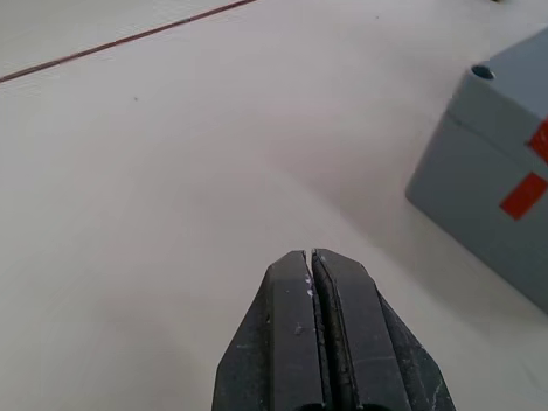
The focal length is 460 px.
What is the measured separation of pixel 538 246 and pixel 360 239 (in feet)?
0.19

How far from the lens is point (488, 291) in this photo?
161mm

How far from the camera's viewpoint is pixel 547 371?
14.3cm

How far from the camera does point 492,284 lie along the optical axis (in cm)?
16.3

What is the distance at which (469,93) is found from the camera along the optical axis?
0.14 m

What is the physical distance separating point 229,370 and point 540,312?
0.14 metres

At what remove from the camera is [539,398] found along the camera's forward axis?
13.7 centimetres

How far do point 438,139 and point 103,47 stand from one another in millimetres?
164

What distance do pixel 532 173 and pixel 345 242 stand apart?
6.3 cm

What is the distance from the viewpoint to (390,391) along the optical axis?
2.32 inches

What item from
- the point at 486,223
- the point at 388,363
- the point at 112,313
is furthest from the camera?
the point at 486,223

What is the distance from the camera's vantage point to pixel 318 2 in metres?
0.28

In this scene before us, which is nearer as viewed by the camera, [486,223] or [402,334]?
[402,334]

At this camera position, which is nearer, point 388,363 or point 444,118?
point 388,363

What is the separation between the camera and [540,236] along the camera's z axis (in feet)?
0.48

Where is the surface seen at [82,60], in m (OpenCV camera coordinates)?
(-0.089, -0.068, 0.216)

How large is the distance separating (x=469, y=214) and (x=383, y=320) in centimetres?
10.9

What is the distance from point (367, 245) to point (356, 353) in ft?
0.35

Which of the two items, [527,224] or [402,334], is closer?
[402,334]

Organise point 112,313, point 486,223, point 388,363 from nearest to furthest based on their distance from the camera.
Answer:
point 388,363 < point 112,313 < point 486,223

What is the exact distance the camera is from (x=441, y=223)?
175mm

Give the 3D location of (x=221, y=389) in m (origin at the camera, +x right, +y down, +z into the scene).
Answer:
(-0.007, 0.025, 0.061)

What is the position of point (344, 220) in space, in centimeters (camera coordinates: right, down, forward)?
(2.6, 0.6, 17.3)
